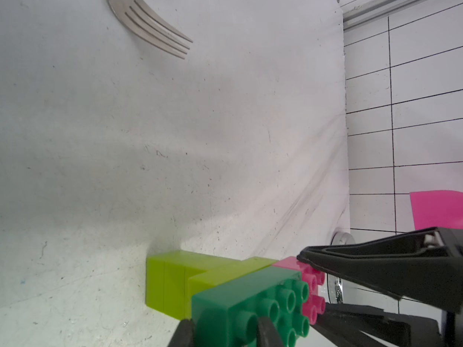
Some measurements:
[request] To center the gripper on the silver fork at column 132, row 11, go left or right? Return JSON.
[reply] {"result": "left"}
[request] What's the remaining forward stroke to the dark green lego brick at column 271, row 292 in mm? Return JSON.
[reply] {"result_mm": 15}
[request] Which way is the dark green lego brick at column 271, row 292 from the gripper, left or right? Return JSON.
[reply] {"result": "right"}
[request] How far should I advance the hand so its fingertips are level with the silver fork at column 132, row 11 in mm? Return JSON.
[reply] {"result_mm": 132}
[request] wrist view, how much up or down to line the jaws with the silver fork at column 132, row 11 in mm? Return JSON. Positive means up.
[reply] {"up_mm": 110}
